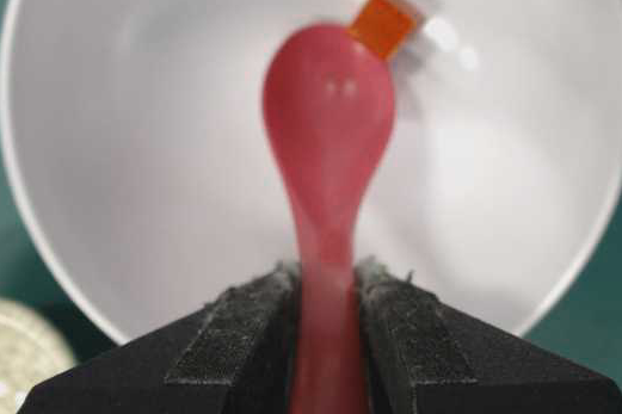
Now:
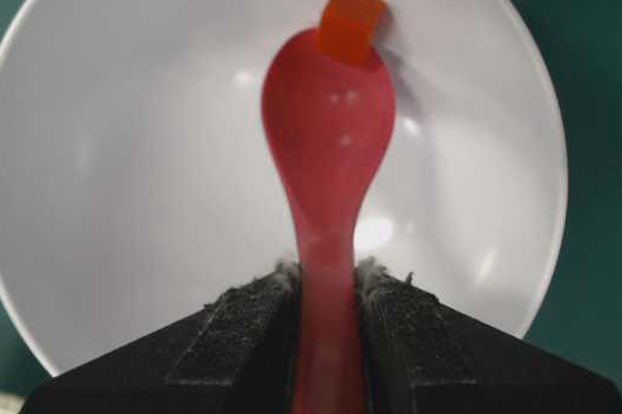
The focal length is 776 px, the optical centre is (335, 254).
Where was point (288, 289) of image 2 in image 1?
on the gripper
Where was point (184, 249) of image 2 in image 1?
[210, 170]
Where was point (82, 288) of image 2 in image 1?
[103, 198]
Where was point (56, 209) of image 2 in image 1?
[82, 111]
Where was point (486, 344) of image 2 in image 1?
on the gripper
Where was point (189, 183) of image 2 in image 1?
[222, 100]
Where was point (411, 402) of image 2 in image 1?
on the gripper
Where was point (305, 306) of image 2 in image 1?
moved
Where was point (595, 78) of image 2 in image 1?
out of view
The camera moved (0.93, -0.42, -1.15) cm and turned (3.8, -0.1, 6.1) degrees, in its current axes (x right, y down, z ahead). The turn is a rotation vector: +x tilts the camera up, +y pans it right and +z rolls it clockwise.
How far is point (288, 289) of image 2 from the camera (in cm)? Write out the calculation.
Match in image 1: it moves with the camera, so can't triangulate
Estimated depth ≈ 13.4 cm
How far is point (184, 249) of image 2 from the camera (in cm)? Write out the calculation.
Match in image 1: (210, 170)
Lens distortion: small
Corrected for the turn = (210, 170) rotated by (-3.8, 0.1, -6.1) degrees = (206, 235)
Parallax in x = 206 − 184 = 22 px
Pixels from centre = 206 − 335 = -129 px
Depth = (focal length × move right − pixels from centre × move ahead) / parallax = (776 × 0.93 − (-129) × (-1.15)) / 22 = (721.68 − 148.35) / 22 = 573.33 / 22 = 26.1 cm
